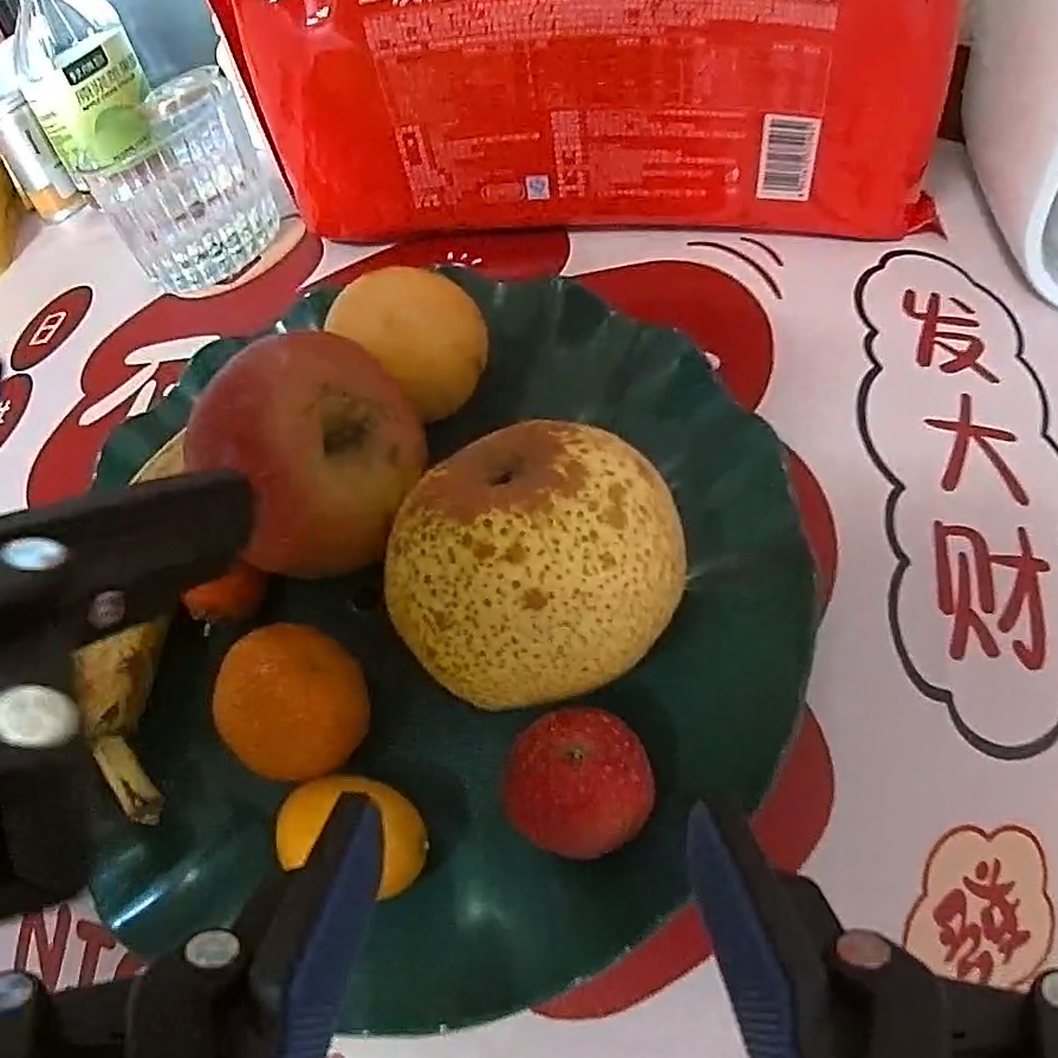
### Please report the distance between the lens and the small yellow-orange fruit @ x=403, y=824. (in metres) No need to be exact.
0.16 m

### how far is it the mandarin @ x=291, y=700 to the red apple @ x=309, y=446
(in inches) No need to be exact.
2 in

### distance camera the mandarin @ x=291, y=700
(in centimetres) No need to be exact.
16 cm

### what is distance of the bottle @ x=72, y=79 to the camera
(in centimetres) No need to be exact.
26 cm

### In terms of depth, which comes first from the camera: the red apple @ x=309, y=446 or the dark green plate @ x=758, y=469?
the red apple

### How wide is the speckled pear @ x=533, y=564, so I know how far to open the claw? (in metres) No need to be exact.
0.07 m

